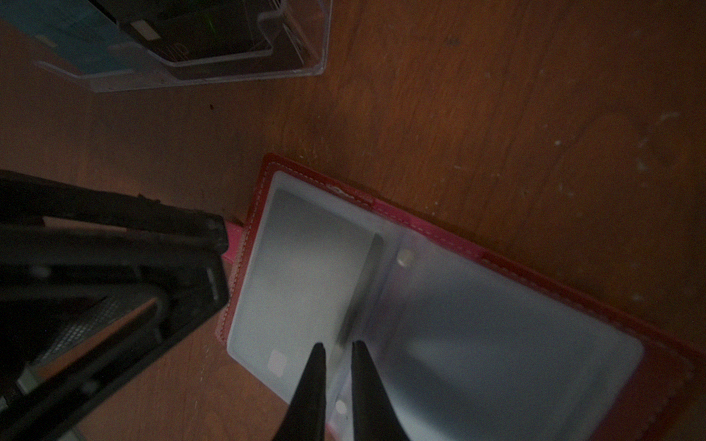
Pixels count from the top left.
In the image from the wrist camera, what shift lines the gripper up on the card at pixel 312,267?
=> left by 1.0 cm and up by 1.9 cm
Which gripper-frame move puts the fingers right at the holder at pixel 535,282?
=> right by 6.6 cm, up by 3.3 cm and forward by 0.1 cm
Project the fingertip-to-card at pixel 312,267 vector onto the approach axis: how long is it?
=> 2.7 cm
